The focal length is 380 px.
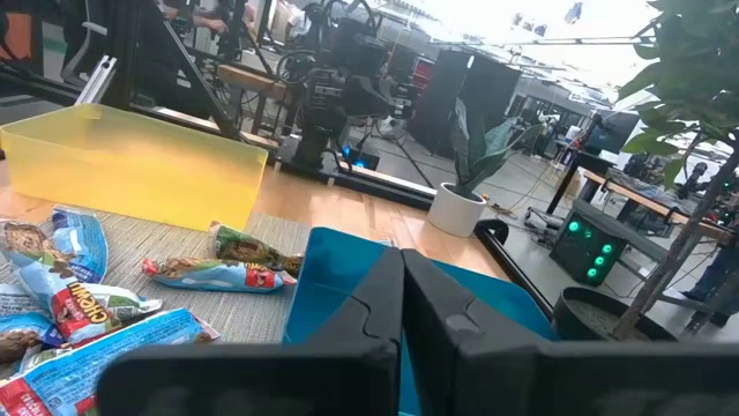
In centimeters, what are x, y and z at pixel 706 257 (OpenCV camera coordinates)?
(239.3, 36.0, 260.2)

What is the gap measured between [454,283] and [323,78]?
0.540 m

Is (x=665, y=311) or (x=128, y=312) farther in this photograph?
(x=665, y=311)

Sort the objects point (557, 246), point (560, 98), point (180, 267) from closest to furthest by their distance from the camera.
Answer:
1. point (180, 267)
2. point (557, 246)
3. point (560, 98)

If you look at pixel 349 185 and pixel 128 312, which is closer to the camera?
pixel 128 312

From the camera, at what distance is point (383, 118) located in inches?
21.64

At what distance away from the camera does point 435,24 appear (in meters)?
4.139

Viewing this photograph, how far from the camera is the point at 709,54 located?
0.882 feet

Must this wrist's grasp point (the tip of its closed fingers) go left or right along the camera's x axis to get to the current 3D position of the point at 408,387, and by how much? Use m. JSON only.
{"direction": "right", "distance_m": 0.025}

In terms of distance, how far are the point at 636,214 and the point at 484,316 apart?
3.988 m

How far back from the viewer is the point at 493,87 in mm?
4178

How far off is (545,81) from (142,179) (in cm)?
446.1

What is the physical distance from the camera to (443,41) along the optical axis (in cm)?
419.4

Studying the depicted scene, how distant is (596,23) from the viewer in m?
3.728

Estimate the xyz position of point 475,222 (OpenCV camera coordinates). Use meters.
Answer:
(0.211, 0.032, 0.729)

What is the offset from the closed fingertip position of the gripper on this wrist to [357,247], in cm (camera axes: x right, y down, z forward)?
(-2.2, 2.7, 30.0)

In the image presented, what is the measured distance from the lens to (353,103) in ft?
1.850

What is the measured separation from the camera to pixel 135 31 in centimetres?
62.8

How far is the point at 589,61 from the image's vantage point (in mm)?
3815

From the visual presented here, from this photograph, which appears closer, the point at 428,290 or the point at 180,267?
the point at 428,290

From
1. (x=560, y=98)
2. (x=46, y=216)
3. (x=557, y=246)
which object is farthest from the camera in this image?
(x=560, y=98)

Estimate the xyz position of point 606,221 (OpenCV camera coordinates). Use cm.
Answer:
(213.6, 13.4, 329.5)

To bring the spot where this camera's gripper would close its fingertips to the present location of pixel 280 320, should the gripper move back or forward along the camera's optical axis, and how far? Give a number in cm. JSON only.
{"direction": "forward", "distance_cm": 23.6}

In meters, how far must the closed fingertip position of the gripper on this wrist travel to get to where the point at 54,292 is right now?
0.261

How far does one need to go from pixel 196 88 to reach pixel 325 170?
27.6cm

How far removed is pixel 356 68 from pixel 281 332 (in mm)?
421
